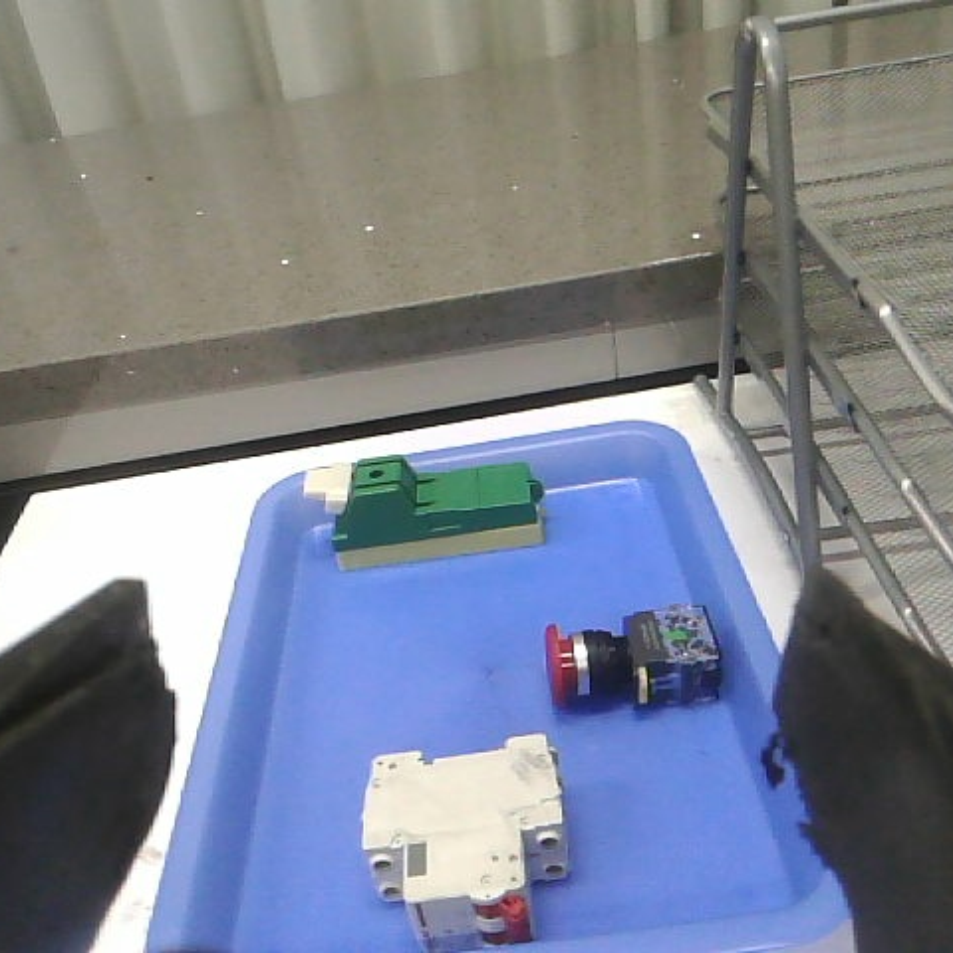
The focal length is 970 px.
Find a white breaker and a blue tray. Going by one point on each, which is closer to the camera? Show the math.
White breaker: at (459, 813), depth ≈ 37.0 cm
Blue tray: at (302, 676), depth ≈ 49.4 cm
Comparison: 37.0 < 49.4
Closer: white breaker
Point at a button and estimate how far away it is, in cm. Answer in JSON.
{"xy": [628, 658], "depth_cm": 44.0}
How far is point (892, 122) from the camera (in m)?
0.584
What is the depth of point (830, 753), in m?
0.097
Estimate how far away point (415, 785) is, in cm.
38.4
